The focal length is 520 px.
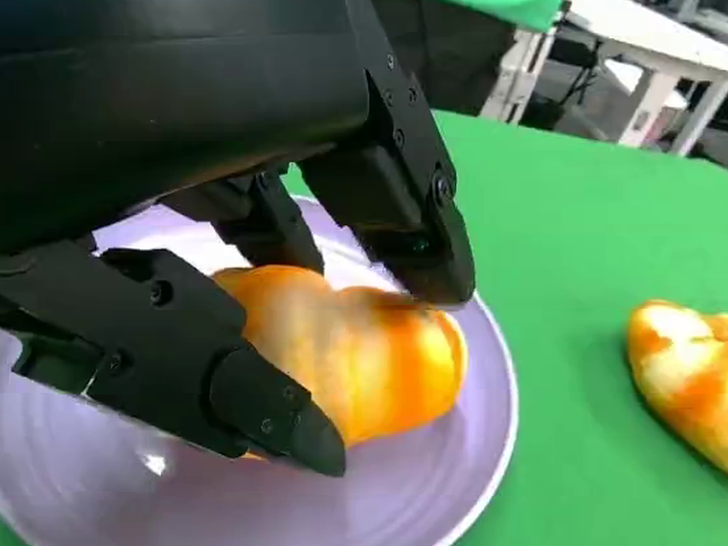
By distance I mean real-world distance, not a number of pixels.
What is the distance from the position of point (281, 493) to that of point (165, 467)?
0.039 meters

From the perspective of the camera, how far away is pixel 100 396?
80 millimetres

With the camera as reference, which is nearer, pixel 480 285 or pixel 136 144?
pixel 136 144

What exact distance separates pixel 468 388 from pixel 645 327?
104mm

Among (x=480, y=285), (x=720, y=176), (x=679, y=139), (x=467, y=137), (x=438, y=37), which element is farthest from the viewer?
(x=679, y=139)

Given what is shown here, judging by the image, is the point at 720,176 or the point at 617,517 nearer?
the point at 617,517

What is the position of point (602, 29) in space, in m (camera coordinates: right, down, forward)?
(0.469, -0.482, 0.998)

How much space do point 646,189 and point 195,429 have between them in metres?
0.493

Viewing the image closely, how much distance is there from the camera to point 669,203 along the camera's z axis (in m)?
0.461

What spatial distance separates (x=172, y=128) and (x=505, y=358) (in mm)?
180

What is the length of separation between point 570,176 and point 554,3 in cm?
59.6

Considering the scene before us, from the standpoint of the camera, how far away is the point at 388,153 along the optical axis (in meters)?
0.117

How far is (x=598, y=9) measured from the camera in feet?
3.738

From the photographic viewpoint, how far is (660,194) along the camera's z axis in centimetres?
47.4

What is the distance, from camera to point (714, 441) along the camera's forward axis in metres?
0.217

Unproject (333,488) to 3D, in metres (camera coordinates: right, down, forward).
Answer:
(-0.011, 0.074, 0.178)

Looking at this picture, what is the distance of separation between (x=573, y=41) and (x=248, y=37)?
286.2 centimetres

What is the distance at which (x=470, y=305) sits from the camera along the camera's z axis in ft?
0.789

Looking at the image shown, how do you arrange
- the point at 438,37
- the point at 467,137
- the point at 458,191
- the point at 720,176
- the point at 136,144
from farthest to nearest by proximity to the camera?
the point at 438,37, the point at 720,176, the point at 467,137, the point at 458,191, the point at 136,144

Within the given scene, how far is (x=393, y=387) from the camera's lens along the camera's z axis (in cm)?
14.9

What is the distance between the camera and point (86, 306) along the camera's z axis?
0.256ft

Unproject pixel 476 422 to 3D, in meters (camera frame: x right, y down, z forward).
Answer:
(0.044, 0.059, 0.204)

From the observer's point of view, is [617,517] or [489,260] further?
[489,260]
